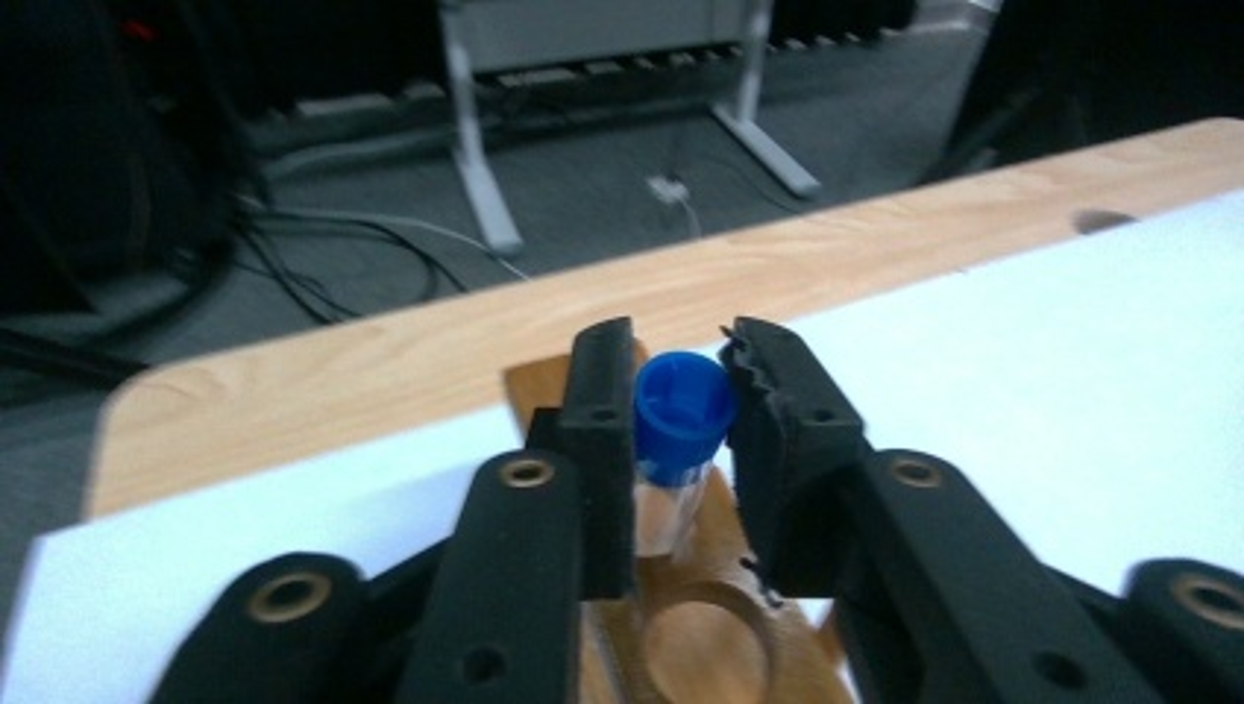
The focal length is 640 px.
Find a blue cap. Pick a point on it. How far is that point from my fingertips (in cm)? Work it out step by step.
Where the fingertips would meet: at (676, 395), depth ≈ 11.4 cm
Blue cap: at (685, 397), depth ≈ 9.1 cm
Ahead = object depth - fingertip depth = 9.1 - 11.4 = -2.3 cm
Right of the fingertips ≈ -0.1 cm
Down from the fingertips ≈ -0.1 cm
Distance = sqrt(ahead^2 + right^2 + down^2) = sqrt((-2.3)^2 + (-0.1)^2 + (-0.1)^2) = 2.3 cm
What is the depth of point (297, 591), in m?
0.060
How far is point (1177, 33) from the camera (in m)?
1.043
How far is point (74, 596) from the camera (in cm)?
19.8
